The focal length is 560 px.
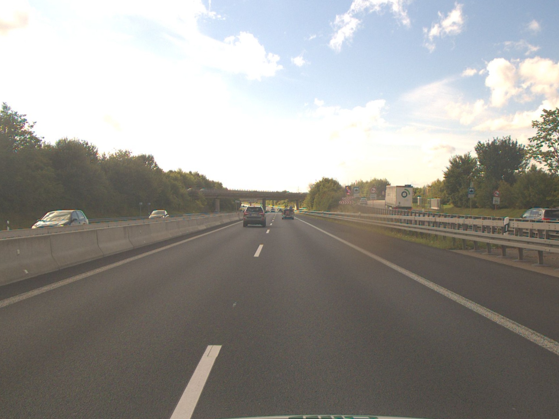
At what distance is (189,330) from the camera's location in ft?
23.3

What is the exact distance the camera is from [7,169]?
5273cm

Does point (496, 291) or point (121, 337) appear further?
point (496, 291)

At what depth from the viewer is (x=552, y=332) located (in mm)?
7050

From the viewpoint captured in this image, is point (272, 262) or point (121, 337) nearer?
point (121, 337)

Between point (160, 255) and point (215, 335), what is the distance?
38.8ft

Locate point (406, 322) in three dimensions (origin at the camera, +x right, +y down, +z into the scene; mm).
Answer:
(1728, 1470, 7614)

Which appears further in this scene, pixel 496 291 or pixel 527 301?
pixel 496 291

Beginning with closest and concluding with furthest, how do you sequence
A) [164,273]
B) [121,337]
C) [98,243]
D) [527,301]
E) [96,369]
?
1. [96,369]
2. [121,337]
3. [527,301]
4. [164,273]
5. [98,243]

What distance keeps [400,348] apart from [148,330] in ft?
10.3

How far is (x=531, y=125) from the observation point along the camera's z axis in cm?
5517

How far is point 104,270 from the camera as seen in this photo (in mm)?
13988

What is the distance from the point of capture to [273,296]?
33.0 ft

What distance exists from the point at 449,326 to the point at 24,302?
21.7 feet

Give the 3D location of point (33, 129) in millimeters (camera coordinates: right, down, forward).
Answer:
(-24392, -7575, 56985)

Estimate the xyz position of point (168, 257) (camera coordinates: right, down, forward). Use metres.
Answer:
(-3.42, 1.42, 17.67)

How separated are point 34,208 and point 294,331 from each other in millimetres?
59698

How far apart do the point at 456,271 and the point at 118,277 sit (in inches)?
318

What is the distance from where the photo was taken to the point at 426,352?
6.16 m

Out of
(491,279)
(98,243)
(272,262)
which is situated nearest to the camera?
(491,279)

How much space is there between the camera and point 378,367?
545 cm

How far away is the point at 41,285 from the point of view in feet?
36.9

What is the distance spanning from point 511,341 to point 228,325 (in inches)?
140
